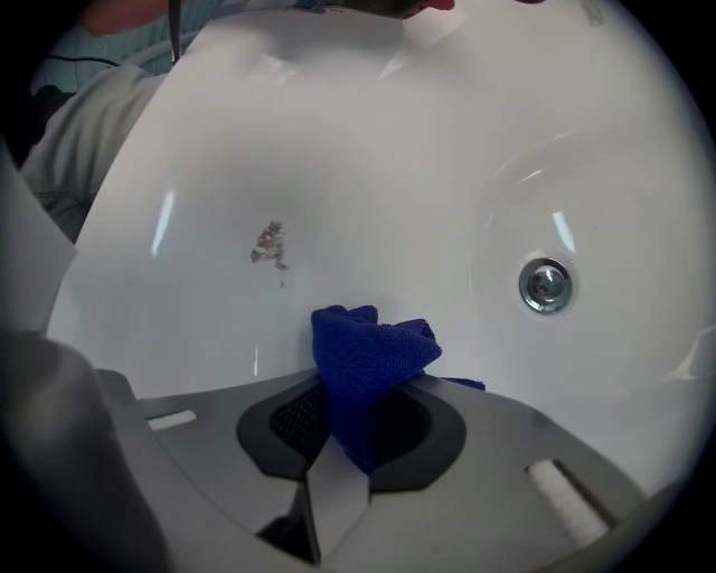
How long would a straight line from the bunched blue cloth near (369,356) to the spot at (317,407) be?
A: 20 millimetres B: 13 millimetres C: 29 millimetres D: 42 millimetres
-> D
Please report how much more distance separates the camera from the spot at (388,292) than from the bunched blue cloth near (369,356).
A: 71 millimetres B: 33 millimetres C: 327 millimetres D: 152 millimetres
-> A
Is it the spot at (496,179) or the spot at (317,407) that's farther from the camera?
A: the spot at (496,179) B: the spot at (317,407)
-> A
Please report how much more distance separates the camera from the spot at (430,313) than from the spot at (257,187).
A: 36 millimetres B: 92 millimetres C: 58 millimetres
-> A
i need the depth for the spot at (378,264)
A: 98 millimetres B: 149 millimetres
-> B
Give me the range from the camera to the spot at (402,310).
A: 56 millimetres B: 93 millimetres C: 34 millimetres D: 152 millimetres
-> D
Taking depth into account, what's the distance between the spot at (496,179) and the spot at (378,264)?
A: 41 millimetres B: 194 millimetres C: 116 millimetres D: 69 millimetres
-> B
